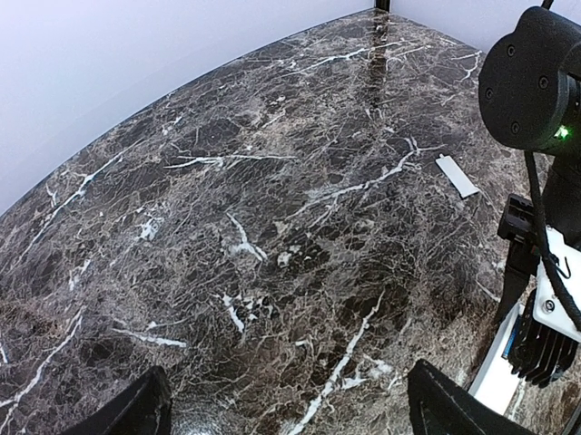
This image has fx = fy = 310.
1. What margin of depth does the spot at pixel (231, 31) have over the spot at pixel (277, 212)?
18.5 cm
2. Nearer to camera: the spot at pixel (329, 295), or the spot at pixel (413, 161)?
The spot at pixel (329, 295)
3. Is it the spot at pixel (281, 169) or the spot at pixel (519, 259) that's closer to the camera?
The spot at pixel (519, 259)
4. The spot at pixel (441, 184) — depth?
32.5 cm
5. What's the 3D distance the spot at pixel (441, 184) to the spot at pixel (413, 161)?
4.5 cm
